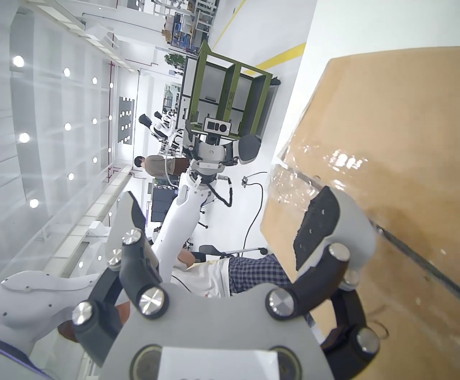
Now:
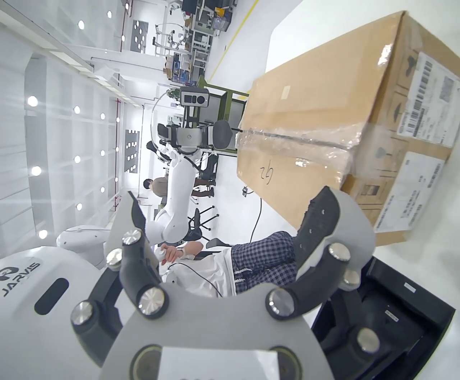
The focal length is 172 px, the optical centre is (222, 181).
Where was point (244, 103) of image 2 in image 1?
[253, 79]
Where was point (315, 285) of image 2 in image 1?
on the gripper
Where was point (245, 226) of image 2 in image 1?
[242, 220]
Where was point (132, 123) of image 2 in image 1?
[126, 90]
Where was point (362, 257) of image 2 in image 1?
on the gripper
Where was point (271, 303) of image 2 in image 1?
on the gripper
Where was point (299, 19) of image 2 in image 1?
out of view
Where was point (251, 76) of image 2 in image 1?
[265, 47]
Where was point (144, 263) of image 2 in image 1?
on the gripper
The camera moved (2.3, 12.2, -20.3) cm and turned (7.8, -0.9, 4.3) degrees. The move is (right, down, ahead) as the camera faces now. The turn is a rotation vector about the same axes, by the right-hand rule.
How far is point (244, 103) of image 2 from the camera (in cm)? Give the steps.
Match in image 1: (253, 79)
Lens distortion: small
Without the rotation = (253, 79) rotated by (-7.8, 0.9, -4.3) degrees = (247, 106)
Disparity in x = 247 − 244 = 3 px, too small to triangulate
Depth ≈ 194.1 cm
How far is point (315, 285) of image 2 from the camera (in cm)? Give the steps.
Match in image 1: it moves with the camera, so can't triangulate
Depth ≈ 6.1 cm
